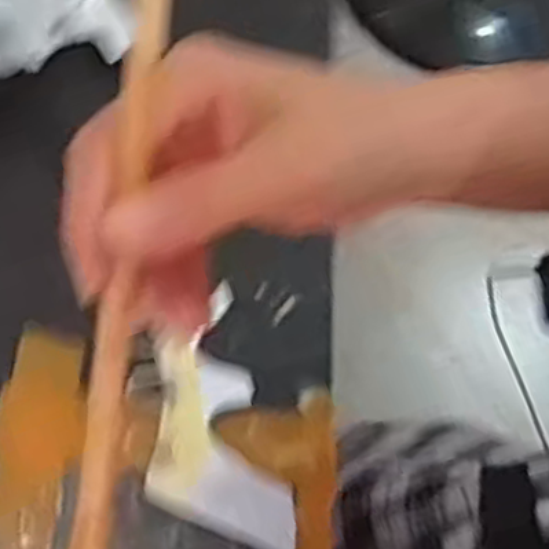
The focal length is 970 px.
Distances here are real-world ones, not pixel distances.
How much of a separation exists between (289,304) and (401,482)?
19.2cm

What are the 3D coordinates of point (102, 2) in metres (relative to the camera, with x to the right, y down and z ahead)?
(-0.124, -0.196, 0.677)

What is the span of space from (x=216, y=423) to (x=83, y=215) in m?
0.349

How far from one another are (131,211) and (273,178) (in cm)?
5.1

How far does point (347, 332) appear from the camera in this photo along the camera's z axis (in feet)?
5.063

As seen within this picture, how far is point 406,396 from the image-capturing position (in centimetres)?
151.7

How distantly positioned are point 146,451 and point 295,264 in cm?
15.3

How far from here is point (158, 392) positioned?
2.034ft

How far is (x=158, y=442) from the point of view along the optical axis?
1.999 ft

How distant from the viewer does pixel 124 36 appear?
2.179 feet

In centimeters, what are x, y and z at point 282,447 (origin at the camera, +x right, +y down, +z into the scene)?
(0.4, 10.3, 61.0)

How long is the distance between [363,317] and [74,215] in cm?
126.2

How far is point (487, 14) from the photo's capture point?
5.470ft

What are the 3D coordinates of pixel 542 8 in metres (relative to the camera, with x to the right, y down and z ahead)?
(0.447, -0.443, 1.617)

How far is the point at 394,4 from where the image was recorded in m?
1.679

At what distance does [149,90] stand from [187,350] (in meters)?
0.362

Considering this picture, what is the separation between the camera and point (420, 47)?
1715 millimetres

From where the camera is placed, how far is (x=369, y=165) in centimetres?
32.3
